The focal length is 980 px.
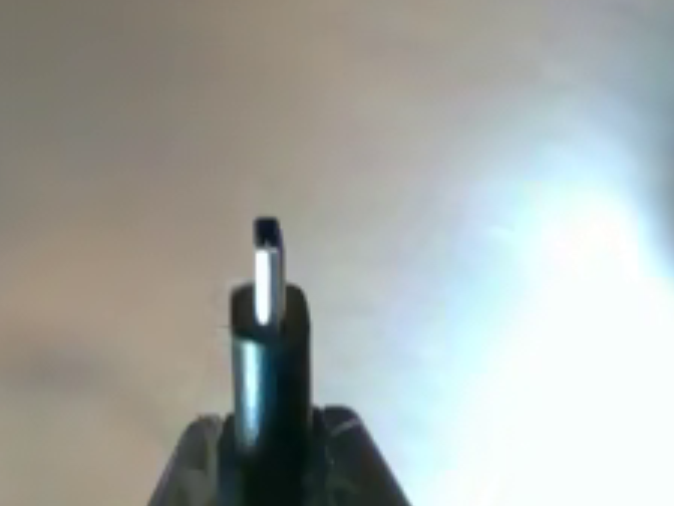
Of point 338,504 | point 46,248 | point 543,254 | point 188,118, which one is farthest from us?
point 46,248

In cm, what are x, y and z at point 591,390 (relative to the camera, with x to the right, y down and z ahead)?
(3.2, 1.7, 13.0)

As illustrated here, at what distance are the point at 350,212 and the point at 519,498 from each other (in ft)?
0.151

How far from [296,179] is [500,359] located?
0.135ft

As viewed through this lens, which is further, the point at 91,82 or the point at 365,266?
the point at 91,82

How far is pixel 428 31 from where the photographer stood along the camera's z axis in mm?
131

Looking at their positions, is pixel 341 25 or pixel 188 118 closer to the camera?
pixel 341 25

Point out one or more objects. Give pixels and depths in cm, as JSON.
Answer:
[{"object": "charger plug", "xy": [266, 326], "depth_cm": 8.4}]

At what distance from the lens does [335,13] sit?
0.139 m

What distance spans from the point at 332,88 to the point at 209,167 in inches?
1.22

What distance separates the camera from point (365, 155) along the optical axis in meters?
0.143

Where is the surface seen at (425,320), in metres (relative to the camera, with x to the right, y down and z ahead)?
(0.012, 0.009, 0.144)

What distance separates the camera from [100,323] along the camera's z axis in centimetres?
19.6

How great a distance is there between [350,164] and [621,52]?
44 millimetres

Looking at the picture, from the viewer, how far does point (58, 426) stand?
0.215 metres

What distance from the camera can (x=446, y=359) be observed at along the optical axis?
0.143 m

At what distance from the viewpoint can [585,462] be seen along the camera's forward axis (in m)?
0.133

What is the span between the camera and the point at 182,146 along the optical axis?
16.7 cm
